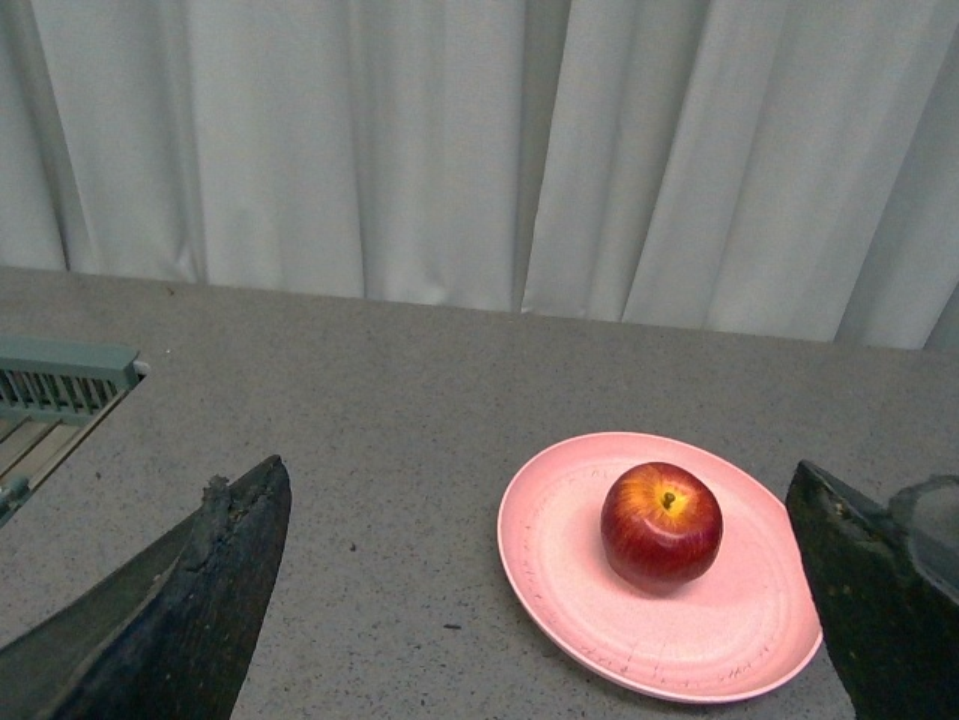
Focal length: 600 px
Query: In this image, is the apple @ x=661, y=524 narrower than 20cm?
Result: Yep
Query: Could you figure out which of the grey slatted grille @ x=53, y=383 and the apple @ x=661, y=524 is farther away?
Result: The grey slatted grille is more distant.
